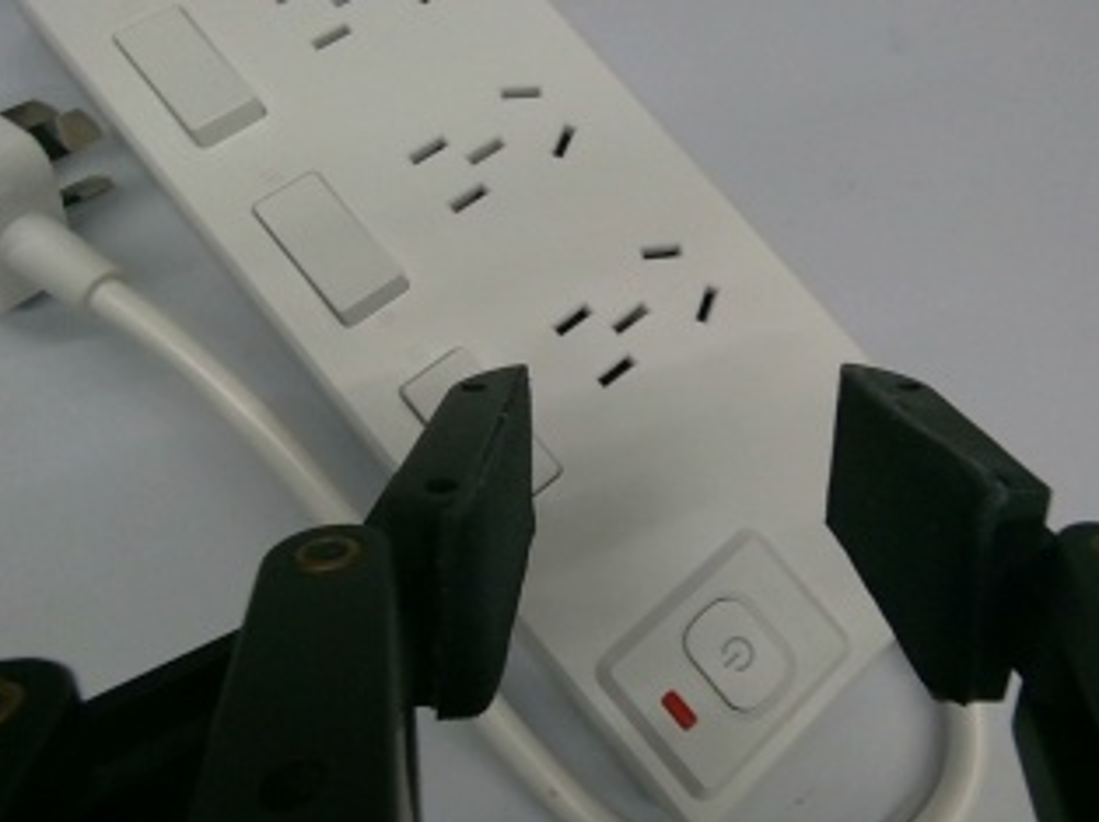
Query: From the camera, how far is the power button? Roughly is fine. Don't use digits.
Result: One hundred thirty millimetres
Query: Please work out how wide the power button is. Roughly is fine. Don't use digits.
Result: Eighteen millimetres
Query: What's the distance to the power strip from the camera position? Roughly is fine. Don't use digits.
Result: One hundred forty-four millimetres
